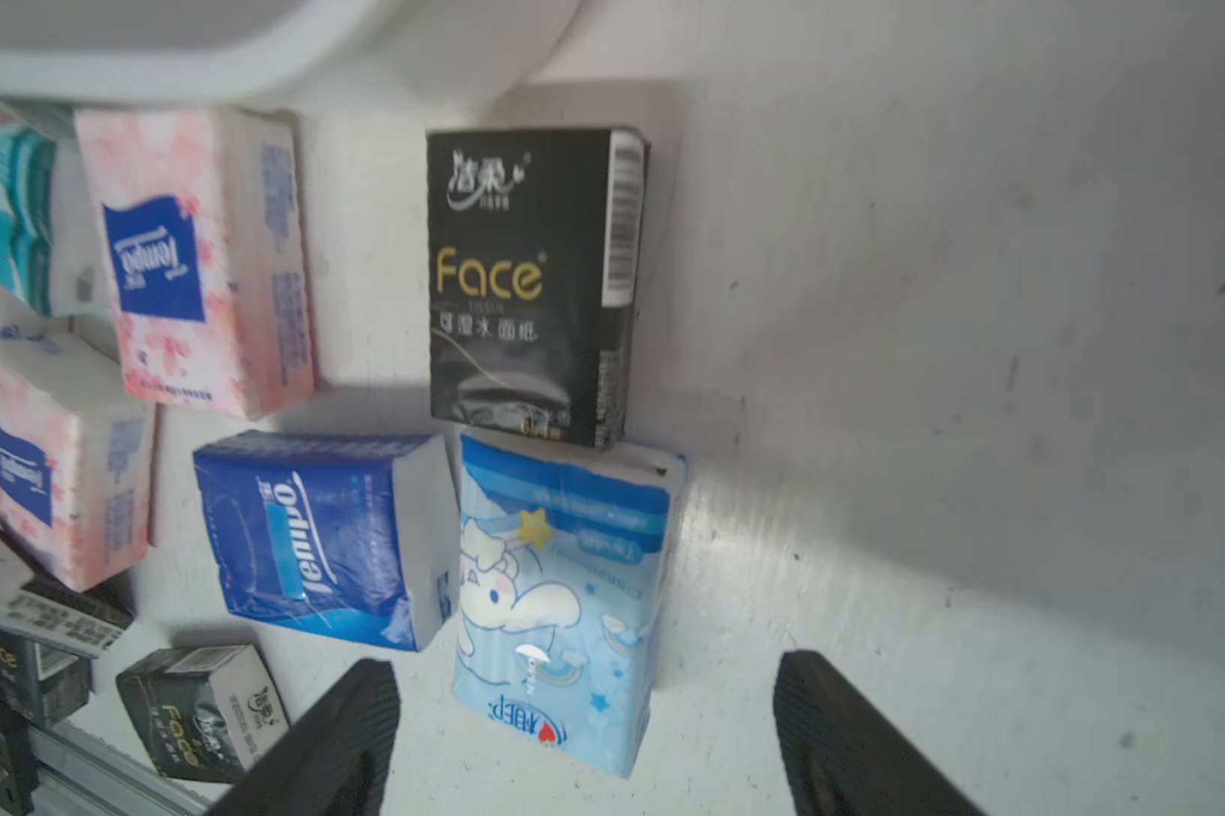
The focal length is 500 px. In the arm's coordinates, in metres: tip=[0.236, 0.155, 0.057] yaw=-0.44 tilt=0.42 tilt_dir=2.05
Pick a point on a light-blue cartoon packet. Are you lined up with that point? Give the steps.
Light-blue cartoon packet: at (564, 600)
Where the gripper would land: (600, 591)
Error right in the image ≈ -0.009 m
Error up in the image ≈ -0.004 m
Image right, in the arm's axes = (cos(yaw), sin(yaw)) = (cos(-0.44), sin(-0.44)) = (0.905, -0.426)
Image up, in the arm's axes = (-sin(yaw), cos(yaw)) = (0.426, 0.905)
Move = error right × image right + error up × image up = -0.009 × (0.905, -0.426) + (-0.004) × (0.426, 0.905) = (-0.010, 0.000) m
New position = tip + move = (0.236, 0.155) + (-0.010, 0.000) = (0.226, 0.155) m
Distance to move = √((-0.010)² + 0.000²) = 0.010 m
Lined up (within 0.02 m)? 0.010 < 0.02, so yes
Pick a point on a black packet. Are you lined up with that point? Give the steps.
Black packet: at (530, 279)
Where the gripper would land: (600, 591)
Error right in the image ≈ -0.018 m
Error up in the image ≈ 0.066 m
Image right, in the arm's axes = (cos(yaw), sin(yaw)) = (cos(-0.44), sin(-0.44)) = (0.905, -0.426)
Image up, in the arm's axes = (-sin(yaw), cos(yaw)) = (0.426, 0.905)
Move = error right × image right + error up × image up = -0.018 × (0.905, -0.426) + 0.066 × (0.426, 0.905) = (0.012, 0.067) m
New position = tip + move = (0.236, 0.155) + (0.012, 0.067) = (0.248, 0.222) m
Distance to move = √(0.012² + 0.067²) = 0.068 m
Lined up (within 0.02 m)? 0.068 ≥ 0.02, so no
